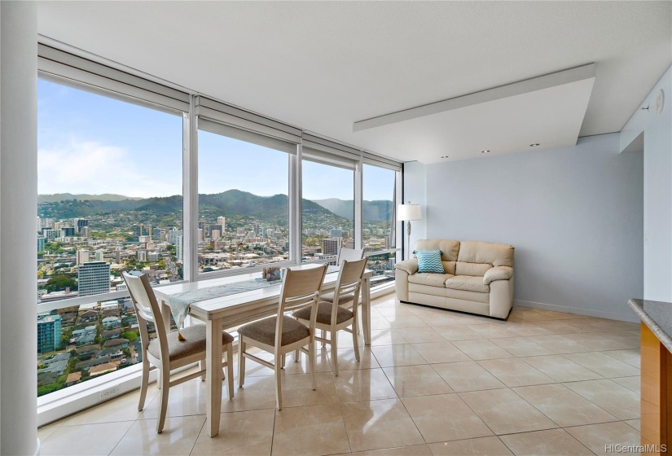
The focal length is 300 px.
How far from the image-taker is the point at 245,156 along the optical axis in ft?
11.7

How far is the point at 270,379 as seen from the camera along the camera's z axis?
2582 mm

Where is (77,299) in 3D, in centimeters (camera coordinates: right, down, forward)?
(-194, 53, 226)

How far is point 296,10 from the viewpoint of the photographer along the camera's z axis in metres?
1.74

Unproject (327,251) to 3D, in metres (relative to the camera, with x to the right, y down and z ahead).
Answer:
(-0.14, 0.36, 4.64)

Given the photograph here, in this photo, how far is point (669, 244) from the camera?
7.79 ft

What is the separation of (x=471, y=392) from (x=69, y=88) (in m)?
3.87

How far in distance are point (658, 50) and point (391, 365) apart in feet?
10.4

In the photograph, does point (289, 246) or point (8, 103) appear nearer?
point (8, 103)

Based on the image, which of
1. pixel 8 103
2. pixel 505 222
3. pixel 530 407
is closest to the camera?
pixel 8 103

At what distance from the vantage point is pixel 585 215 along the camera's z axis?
4363 millimetres

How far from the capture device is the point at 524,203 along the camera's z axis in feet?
15.9

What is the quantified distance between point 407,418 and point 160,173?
289 centimetres

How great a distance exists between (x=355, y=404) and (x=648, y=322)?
1743 millimetres

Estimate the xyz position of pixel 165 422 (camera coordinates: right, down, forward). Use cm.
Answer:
(-113, 129, 201)

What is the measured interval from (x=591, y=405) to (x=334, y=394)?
1.86 m

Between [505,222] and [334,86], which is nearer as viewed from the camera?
[334,86]

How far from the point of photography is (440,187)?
565cm

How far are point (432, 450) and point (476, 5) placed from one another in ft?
8.33

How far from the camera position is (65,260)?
2.26 metres

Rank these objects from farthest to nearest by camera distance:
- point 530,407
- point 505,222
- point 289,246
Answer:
1. point 505,222
2. point 289,246
3. point 530,407

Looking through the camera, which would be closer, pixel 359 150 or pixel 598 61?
pixel 598 61

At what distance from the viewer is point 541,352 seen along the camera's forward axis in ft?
10.1
